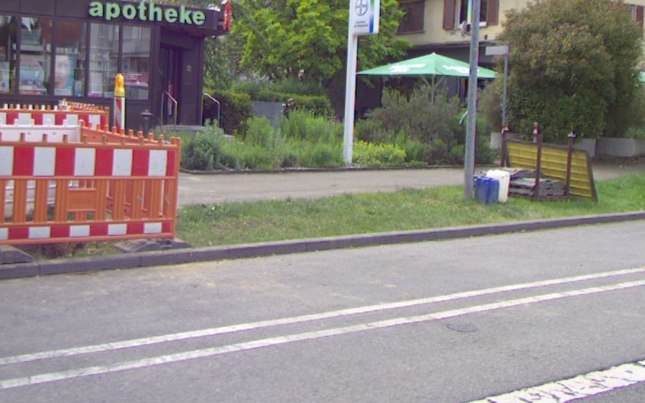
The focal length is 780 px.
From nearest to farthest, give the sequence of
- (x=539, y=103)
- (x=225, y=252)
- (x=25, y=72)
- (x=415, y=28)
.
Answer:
(x=225, y=252) < (x=25, y=72) < (x=539, y=103) < (x=415, y=28)

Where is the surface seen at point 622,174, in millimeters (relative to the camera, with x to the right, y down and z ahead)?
(5661, -551, 16217)

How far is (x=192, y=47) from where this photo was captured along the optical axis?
21704mm

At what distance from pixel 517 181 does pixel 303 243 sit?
5.40 meters

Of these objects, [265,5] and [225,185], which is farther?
[265,5]

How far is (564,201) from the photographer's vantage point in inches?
492

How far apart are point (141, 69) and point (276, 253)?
11.6 m

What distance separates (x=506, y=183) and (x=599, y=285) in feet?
17.9

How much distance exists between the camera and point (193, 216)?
362 inches

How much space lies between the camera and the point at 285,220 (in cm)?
943

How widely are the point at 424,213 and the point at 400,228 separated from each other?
1.14m

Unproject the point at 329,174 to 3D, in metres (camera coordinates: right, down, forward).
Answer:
(0.08, -0.46, 14.12)

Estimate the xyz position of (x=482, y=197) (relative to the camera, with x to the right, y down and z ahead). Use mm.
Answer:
(2241, -84, 11832)

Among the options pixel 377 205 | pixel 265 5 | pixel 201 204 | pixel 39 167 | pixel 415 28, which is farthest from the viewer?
pixel 415 28

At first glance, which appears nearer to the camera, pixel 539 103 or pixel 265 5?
pixel 539 103

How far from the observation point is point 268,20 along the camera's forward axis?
30.4m

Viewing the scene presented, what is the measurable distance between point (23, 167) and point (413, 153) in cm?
1202

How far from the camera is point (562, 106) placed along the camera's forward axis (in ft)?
69.9

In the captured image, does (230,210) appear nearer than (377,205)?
Yes

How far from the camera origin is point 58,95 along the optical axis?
1495cm

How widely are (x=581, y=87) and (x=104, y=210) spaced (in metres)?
15.5

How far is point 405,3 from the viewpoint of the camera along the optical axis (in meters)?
37.5

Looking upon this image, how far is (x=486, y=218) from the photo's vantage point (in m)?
10.7
